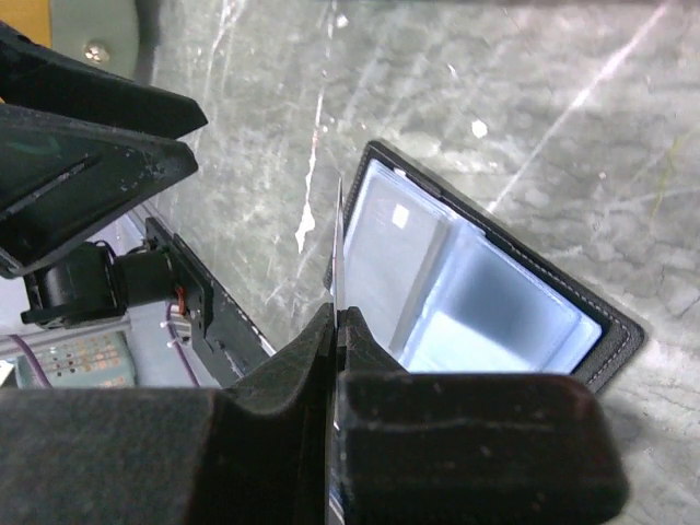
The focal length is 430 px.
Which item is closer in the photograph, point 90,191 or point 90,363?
point 90,191

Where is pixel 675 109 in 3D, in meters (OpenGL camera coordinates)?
(0.100, 0.047, -0.133)

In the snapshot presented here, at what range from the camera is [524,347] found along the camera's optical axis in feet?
0.60

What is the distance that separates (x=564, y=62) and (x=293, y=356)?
0.14 metres

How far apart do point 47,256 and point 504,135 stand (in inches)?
7.86

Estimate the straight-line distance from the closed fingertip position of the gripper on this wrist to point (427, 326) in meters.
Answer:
0.09

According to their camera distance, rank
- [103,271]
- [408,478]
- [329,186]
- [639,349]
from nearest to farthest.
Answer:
[408,478] < [639,349] < [329,186] < [103,271]

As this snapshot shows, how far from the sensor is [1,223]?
172 millimetres

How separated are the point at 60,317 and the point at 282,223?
0.916 feet

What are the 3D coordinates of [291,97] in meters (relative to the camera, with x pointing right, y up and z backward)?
(-0.045, 0.109, -0.290)

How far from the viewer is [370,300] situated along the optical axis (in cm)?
25.2

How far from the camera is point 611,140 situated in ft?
0.49

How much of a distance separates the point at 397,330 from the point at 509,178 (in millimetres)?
104

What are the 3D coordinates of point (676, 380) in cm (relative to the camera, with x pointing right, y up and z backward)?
(10.9, -4.1, -14.5)

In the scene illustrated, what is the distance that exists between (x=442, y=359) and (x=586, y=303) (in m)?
0.08

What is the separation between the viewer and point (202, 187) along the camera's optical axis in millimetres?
435

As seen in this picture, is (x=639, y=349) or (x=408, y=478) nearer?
(x=408, y=478)

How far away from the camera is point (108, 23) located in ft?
1.39

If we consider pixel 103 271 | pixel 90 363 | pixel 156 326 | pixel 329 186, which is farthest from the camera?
pixel 90 363

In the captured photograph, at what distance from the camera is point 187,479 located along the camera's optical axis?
29 mm

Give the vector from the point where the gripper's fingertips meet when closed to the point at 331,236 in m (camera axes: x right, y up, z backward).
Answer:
(-0.014, 0.032, -0.133)

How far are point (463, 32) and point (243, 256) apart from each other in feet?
0.89

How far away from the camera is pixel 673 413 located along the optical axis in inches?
5.82

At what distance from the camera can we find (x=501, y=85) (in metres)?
0.18

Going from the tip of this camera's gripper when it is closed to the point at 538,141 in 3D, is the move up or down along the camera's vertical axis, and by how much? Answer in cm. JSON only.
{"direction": "up", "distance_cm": 6.3}

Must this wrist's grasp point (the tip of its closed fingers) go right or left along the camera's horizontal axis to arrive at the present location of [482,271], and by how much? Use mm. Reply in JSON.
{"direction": "right", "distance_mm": 59}
